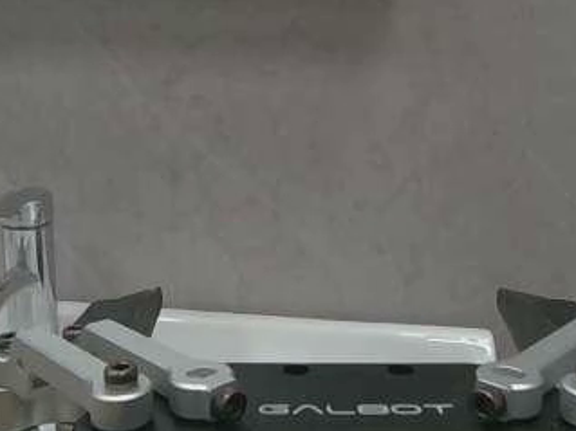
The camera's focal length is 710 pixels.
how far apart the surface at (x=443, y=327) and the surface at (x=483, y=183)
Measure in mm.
Somewhere around 138 millimeters.
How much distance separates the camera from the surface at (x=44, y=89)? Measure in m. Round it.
Close to 0.65 meters.
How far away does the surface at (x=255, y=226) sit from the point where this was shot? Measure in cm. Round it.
The surface at (x=255, y=226) sits about 67 centimeters away.
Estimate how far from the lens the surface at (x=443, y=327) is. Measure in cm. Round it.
66 centimeters.
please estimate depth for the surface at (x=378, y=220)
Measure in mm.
Approximately 657 millimeters.
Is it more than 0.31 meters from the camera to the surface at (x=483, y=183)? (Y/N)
Y
